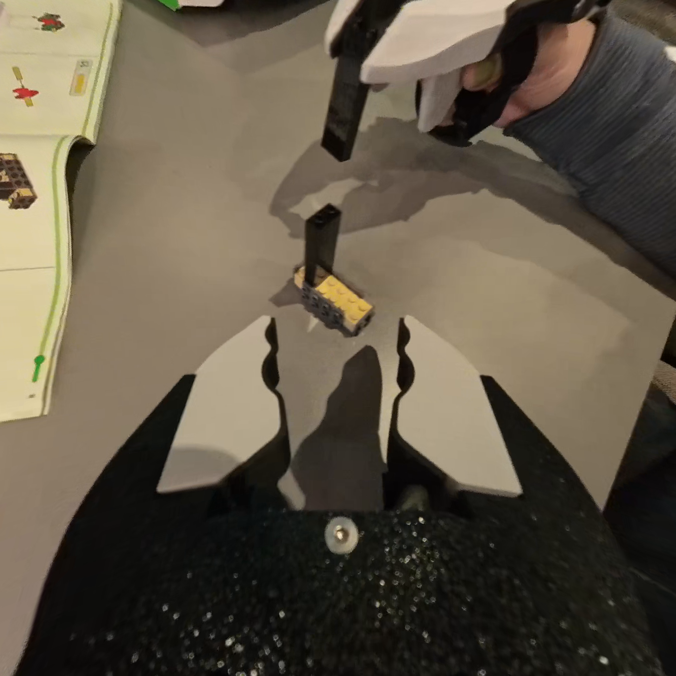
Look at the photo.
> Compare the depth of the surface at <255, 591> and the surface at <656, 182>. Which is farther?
the surface at <656, 182>
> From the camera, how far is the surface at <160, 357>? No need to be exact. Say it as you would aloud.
fifteen centimetres
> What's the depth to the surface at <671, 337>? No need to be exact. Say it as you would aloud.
twenty-seven centimetres
